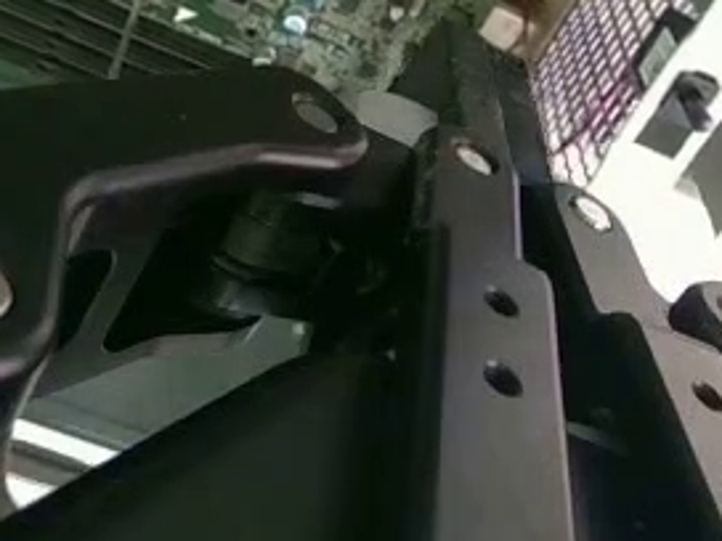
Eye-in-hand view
Question: Is point (487, 340) nearer than 6 inches to the camera or not?
Answer: yes

Question: Is point (112, 499) nearer than 1 inch to the camera or not?
Answer: no

Question: Is point (614, 401) nearer than 8 inches to the camera or not?
Answer: yes

Question: Is point (497, 57) nearer than 9.6 inches to the camera or not?
Answer: yes

Question: Is point (155, 250) nearer than 8.6 inches to the camera or not?
Answer: yes

Question: Is point (598, 30) nearer than 8 inches to the camera or not?
Answer: no

Question: please estimate depth for point (696, 468)
Answer: Around 3.3 inches.

Question: Please determine how far apart point (598, 30) and point (112, 499) are.
Answer: I get 9.6 inches.

